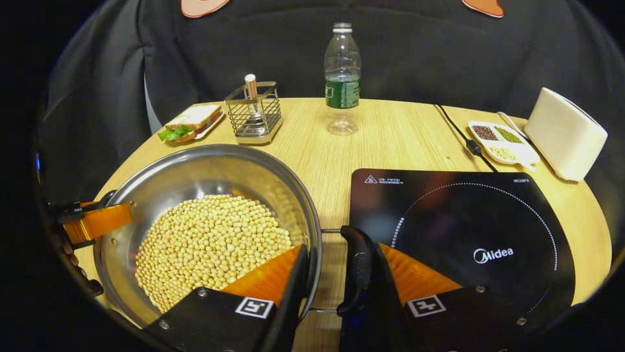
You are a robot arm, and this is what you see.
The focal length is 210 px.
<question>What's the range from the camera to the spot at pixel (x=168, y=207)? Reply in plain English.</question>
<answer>The spot at pixel (x=168, y=207) appears at a camera distance of 23.2cm.</answer>
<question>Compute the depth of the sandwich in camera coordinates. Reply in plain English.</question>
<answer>The picture puts the sandwich at a depth of 40.3cm.</answer>
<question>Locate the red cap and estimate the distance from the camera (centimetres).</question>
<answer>I can't see the red cap here.</answer>
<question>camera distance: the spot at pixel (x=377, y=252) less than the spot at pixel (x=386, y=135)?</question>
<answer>Yes</answer>
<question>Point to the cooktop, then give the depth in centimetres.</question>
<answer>(x=460, y=239), 14.8cm</answer>
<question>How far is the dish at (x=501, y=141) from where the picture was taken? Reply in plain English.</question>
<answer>The distance from the camera to the dish at (x=501, y=141) comes out to 29.9cm.</answer>
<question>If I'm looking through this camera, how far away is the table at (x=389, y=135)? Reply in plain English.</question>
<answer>Measured from the camera, the table at (x=389, y=135) is 38.4cm away.</answer>
